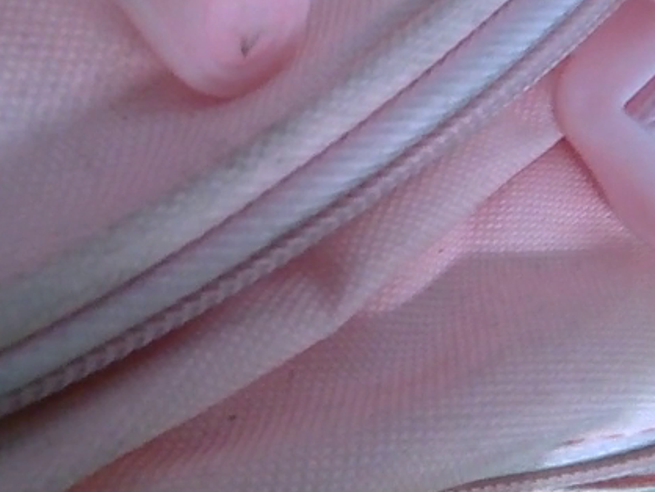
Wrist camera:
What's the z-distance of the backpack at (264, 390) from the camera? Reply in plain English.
That's 3.0 inches.
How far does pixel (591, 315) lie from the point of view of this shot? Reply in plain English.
Its depth is about 3.5 inches.
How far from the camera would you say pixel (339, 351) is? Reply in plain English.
Estimated at 3.2 inches.
